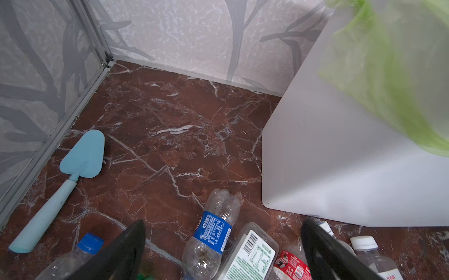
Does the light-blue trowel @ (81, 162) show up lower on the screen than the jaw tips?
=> no
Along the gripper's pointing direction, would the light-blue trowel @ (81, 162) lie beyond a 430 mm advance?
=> no
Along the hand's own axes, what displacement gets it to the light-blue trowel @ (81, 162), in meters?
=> left: 0.272 m, down: 0.087 m, forward: 0.197 m
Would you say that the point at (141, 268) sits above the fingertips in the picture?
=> no
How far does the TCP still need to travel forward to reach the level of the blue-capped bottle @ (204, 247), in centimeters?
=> 8.6 cm
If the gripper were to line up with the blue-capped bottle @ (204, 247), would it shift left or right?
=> left
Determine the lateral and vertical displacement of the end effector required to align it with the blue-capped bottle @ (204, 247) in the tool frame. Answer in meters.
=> left: 0.027 m, down: 0.160 m
